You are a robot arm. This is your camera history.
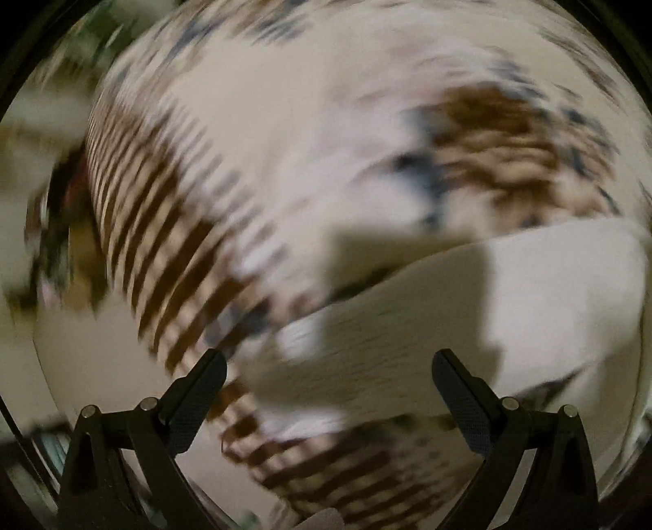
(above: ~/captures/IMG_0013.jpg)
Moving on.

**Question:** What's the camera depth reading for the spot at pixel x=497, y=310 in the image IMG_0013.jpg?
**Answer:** Looks like 0.138 meters.

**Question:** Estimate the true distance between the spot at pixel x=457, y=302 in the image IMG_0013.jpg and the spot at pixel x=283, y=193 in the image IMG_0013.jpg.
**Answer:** Just about 0.126 meters.

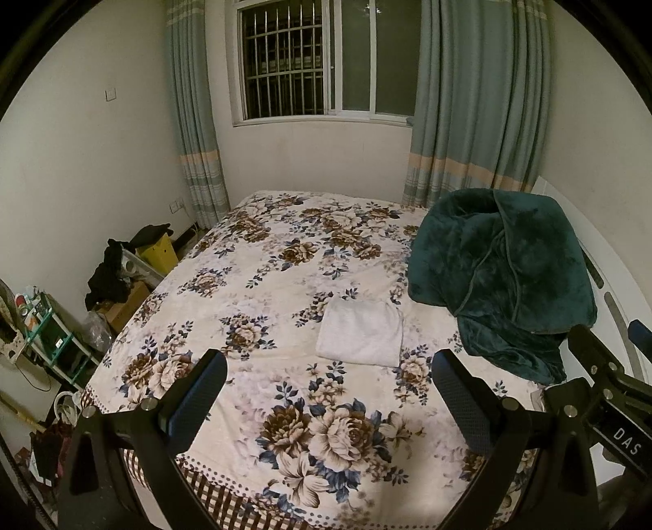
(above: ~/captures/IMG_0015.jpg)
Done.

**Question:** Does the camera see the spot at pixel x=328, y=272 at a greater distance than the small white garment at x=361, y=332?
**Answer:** Yes.

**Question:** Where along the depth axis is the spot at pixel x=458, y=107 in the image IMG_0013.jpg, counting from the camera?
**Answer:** 0.142 meters.

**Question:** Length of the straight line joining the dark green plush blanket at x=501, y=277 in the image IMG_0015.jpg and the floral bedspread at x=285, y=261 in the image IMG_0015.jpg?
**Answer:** About 0.881 meters apart.

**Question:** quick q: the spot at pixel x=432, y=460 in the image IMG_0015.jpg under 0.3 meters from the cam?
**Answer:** No.

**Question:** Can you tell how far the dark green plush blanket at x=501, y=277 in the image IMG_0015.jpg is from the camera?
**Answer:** Maybe 0.792 meters.

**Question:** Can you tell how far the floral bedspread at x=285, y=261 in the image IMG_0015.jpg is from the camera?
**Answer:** It's roughly 1.055 meters from the lens.

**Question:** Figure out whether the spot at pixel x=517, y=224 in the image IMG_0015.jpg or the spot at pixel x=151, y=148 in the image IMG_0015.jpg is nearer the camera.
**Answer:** The closer one is the spot at pixel x=517, y=224 in the image IMG_0015.jpg.

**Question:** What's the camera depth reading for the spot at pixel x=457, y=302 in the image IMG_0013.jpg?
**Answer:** Roughly 0.140 meters.

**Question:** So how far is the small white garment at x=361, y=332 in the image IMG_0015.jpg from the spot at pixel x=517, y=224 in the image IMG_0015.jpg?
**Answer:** Approximately 0.726 meters.

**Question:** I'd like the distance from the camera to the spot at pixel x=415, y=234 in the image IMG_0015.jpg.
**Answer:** The spot at pixel x=415, y=234 in the image IMG_0015.jpg sits about 1.221 meters away.

